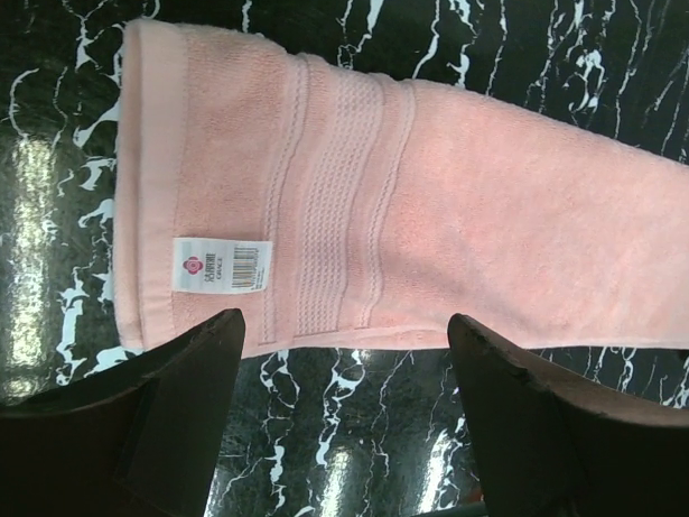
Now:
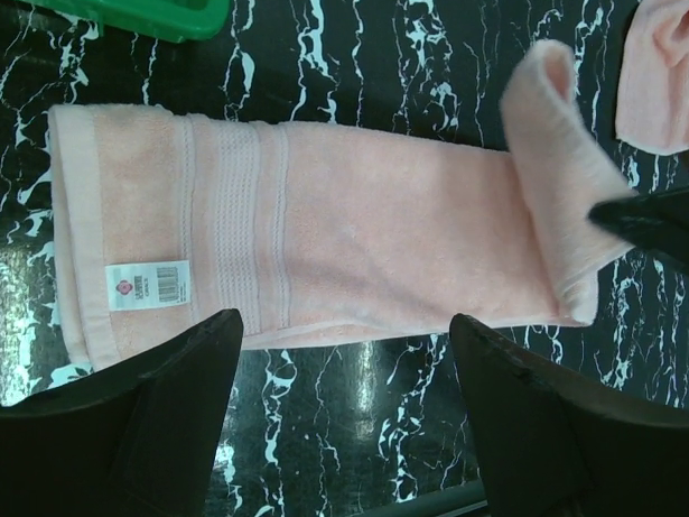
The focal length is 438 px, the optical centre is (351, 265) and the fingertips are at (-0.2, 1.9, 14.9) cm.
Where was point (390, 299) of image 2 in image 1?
[485, 310]
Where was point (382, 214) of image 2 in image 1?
[495, 209]
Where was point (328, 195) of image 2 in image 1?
[443, 179]
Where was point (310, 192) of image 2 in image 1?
[425, 173]
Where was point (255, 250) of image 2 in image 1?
[349, 236]
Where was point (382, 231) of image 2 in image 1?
[490, 228]
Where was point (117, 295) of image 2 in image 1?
[183, 273]
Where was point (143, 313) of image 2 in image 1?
[212, 298]
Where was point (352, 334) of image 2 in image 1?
[431, 340]
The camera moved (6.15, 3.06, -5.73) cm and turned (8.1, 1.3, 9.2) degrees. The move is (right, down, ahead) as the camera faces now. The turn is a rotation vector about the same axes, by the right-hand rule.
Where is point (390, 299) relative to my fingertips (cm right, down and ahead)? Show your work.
Match in image 1: (485, 310)
Lens distortion: small
Without the rotation = (485, 310) rotated by (-8.1, -1.3, -9.2) degrees = (488, 351)
Shift in x = 488 − 390 = 98 px
Pixels from centre = 488 − 351 = 137 px
Depth = (focal length × move right − pixels from centre × move ahead) / shift = (438 × 6.15 − 137 × (-5.73)) / 98 = (2693.7 − (-785.01)) / 98 = 3478.71 / 98 = 35.5 cm
Right of the camera = (x − centre x) × depth / focal length = (390 − 351) × 35.5 / 438 = 3.2 cm
Down from the camera = (y − centre y) × depth / focal length = (299 − 265) × 35.5 / 438 = 2.8 cm
Offset = (right, down, depth) − fingertips = (3.2, 2.8, 35.5) − (-0.2, 1.9, 14.9) = (3.4, 0.9, 20.6) cm
Is that point where the fingertips would close? no
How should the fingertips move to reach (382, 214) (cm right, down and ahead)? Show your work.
Match in image 1: (495, 209)
Lens distortion: small
Without the rotation = (495, 209) rotated by (-8.1, -1.3, -9.2) degrees = (477, 250)
Shift in x = 477 − 382 = 95 px
Pixels from centre = 477 − 351 = 126 px
Depth = (focal length × move right − pixels from centre × move ahead) / shift = (438 × 6.15 − 126 × (-5.73)) / 95 = (2693.7 − (-721.98)) / 95 = 3415.68 / 95 = 36.0 cm
Right of the camera = (x − centre x) × depth / focal length = (382 − 351) × 36.0 / 438 = 2.5 cm
Down from the camera = (y − centre y) × depth / focal length = (214 − 265) × 36.0 / 438 = -4.2 cm
Offset = (right, down, depth) − fingertips = (2.5, -4.2, 36.0) − (-0.2, 1.9, 14.9) = (2.7, -6.1, 21.1) cm
Is that point where the fingertips would close? no
